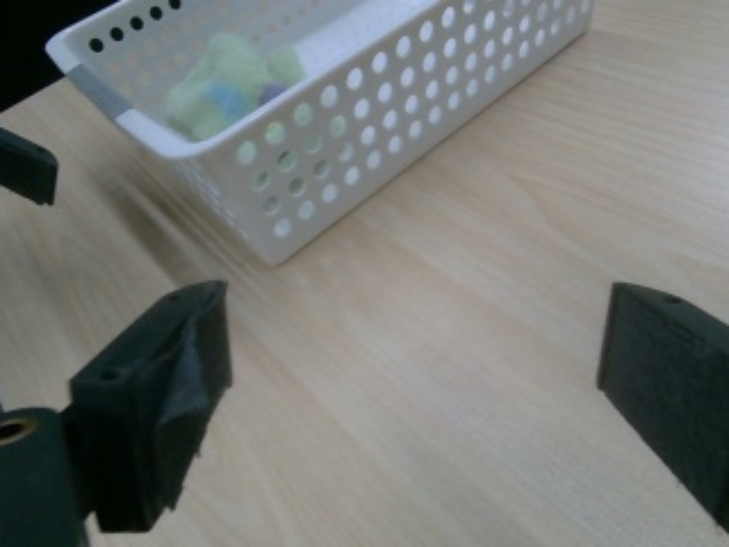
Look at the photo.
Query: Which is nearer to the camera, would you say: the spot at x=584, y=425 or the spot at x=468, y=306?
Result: The spot at x=584, y=425.
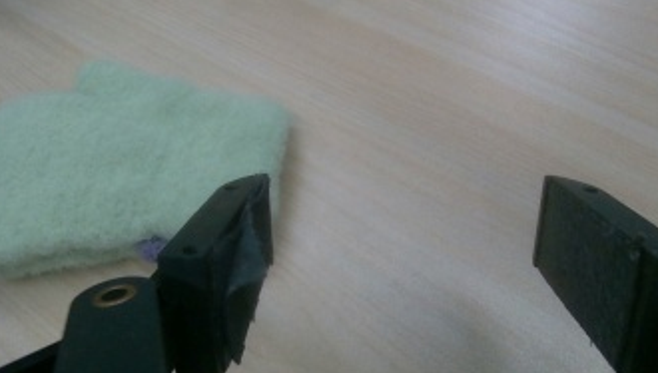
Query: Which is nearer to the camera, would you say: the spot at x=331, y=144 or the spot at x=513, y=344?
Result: The spot at x=513, y=344.
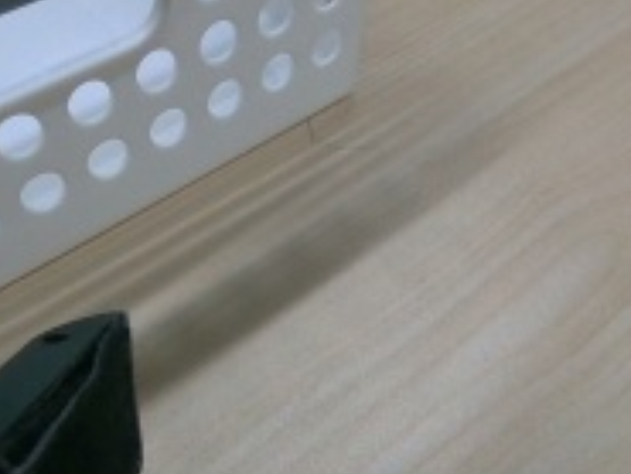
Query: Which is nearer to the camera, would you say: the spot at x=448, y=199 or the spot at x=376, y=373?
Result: The spot at x=376, y=373.
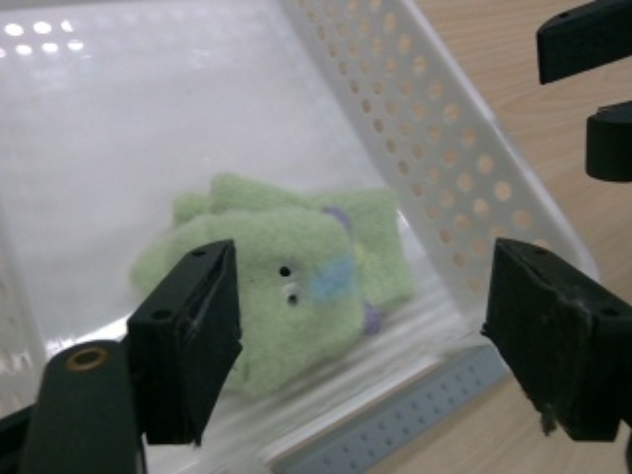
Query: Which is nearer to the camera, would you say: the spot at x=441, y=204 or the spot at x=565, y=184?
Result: The spot at x=441, y=204.
